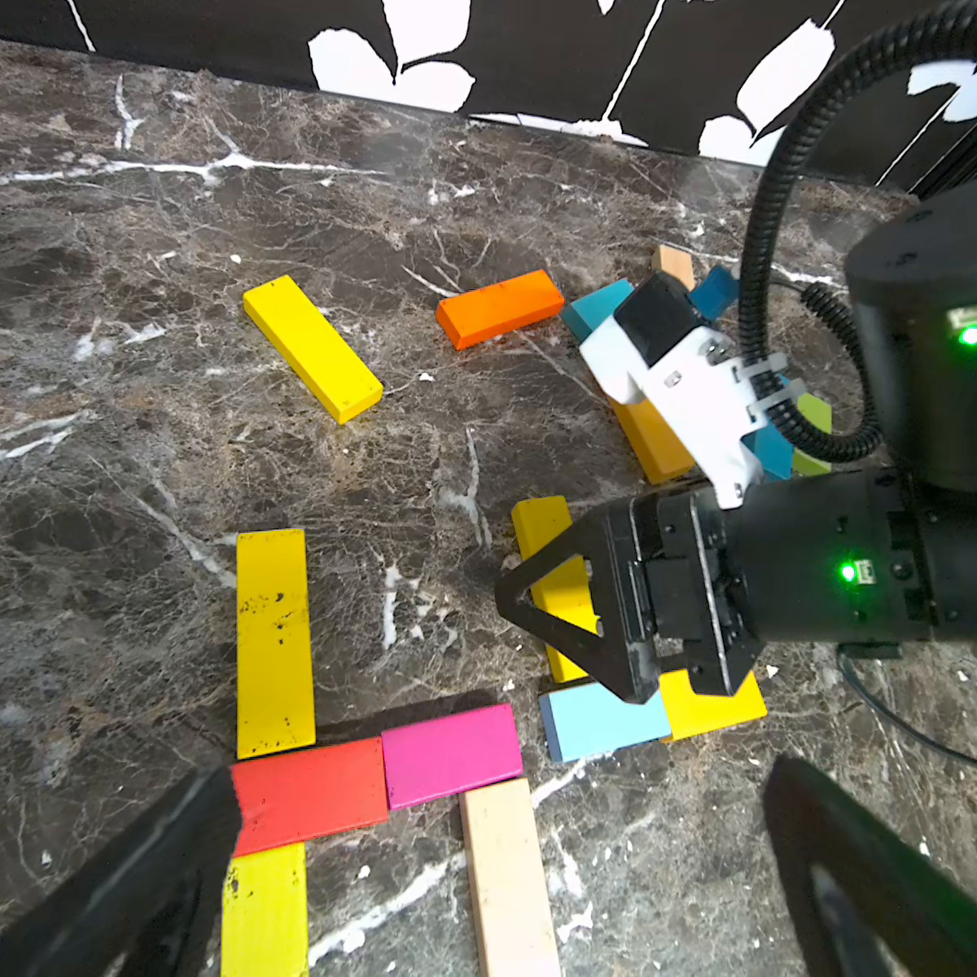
<question>Can you tell me the distance from the gripper's fingers to the pink bar at (450,755)? A rough figure will do.</question>
<answer>About 16 cm.</answer>
<question>How far do the arm's fingertips sit from the orange-yellow block at (483,313)? A rough figure will do.</question>
<answer>About 30 cm.</answer>
<question>What is the forward (approach-axis) distance from the jaw tips to the red bar at (314,791)? A rough figure will do.</question>
<answer>About 8 cm.</answer>
<question>Does the end effector have to travel left to line up with the red bar at (314,791)?</question>
<answer>Yes.</answer>
